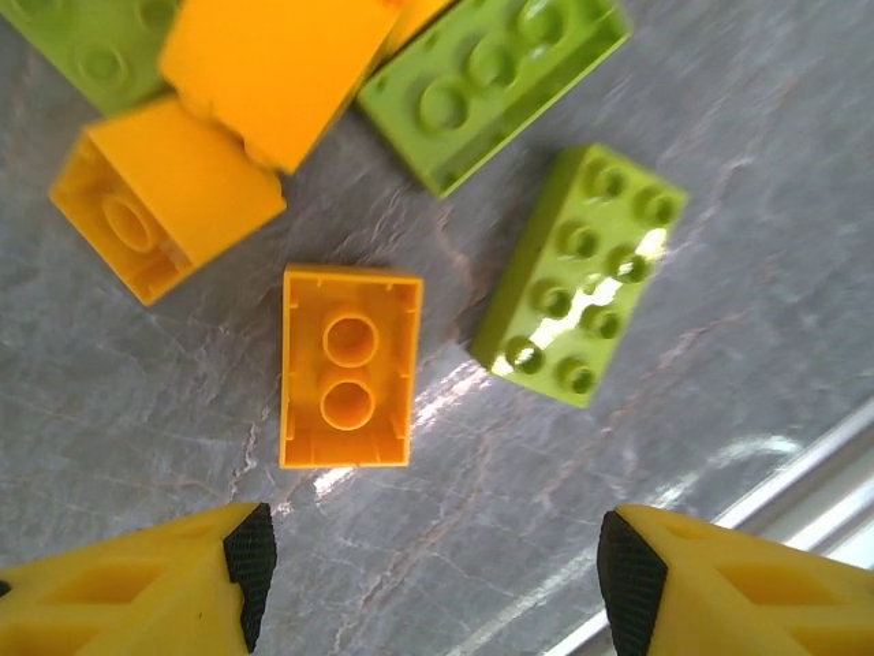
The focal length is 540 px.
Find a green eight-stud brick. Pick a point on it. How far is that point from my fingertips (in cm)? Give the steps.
Where the fingertips would meet: at (437, 528), depth ~ 9.4 cm
Green eight-stud brick: at (581, 274), depth ~ 13.9 cm
Forward = object depth - fingertip depth = 13.9 - 9.4 = 4.5 cm
Right of the fingertips ~ 3.8 cm
Down from the fingertips ~ -4.9 cm
Total distance = sqrt(forward**2 + right**2 + down**2) = sqrt(4.5**2 + 3.8**2 + (-4.9)**2) = 7.7 cm
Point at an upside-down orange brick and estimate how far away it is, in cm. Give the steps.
Position in the image: (347, 368)
Edge pixels: (347, 467), (353, 267)
Span in the image = sqrt((353 - 347)**2 + (467 - 267)**2) = 200 px
Real span ~ 4.9 cm
Distance from the camera = focal length * real span / span in the image = 540 * 4.9 / 200 = 13.2 cm
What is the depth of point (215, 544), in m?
0.073
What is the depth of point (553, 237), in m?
0.135
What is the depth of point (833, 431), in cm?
19.7
